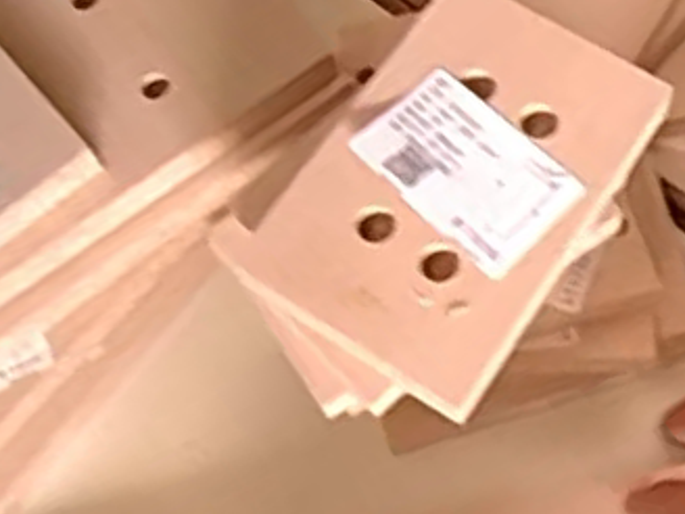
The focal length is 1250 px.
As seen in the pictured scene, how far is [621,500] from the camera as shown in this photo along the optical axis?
0.471 meters

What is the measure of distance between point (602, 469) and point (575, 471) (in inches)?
0.41

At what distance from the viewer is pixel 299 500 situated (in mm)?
517

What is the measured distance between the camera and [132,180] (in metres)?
0.480

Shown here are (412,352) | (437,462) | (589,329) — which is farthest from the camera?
(437,462)

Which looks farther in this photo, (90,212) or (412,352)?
(90,212)

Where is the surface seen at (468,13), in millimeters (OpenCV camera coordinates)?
(39, -75, 381)

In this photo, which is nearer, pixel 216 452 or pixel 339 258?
pixel 339 258

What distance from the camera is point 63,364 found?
1.657 ft

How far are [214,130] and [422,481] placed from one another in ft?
0.528

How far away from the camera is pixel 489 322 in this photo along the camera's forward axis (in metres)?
0.352

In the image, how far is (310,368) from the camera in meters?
0.408

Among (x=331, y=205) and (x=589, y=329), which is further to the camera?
(x=589, y=329)

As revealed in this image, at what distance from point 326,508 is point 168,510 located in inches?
2.52

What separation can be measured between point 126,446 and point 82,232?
9.5 cm

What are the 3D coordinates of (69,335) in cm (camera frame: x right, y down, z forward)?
(-10.6, 3.0, 50.3)

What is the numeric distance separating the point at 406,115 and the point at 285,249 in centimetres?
5.4

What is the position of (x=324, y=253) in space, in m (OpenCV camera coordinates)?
(-0.005, -0.001, 0.363)

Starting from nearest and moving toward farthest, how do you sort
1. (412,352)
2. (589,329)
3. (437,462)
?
(412,352) → (589,329) → (437,462)

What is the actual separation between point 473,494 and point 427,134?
0.174 metres

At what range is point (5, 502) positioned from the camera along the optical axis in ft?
1.663

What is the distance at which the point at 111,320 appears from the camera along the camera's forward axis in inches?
20.12

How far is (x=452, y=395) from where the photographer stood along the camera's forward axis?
0.350 meters
